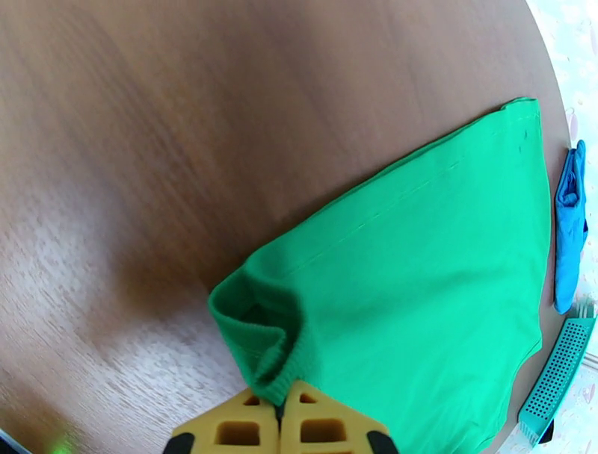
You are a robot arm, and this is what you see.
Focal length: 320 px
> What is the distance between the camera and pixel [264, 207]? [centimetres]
12 centimetres.
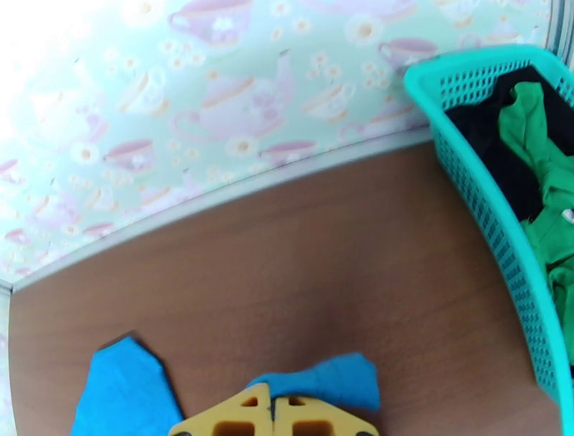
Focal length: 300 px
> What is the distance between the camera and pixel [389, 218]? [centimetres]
29 centimetres.
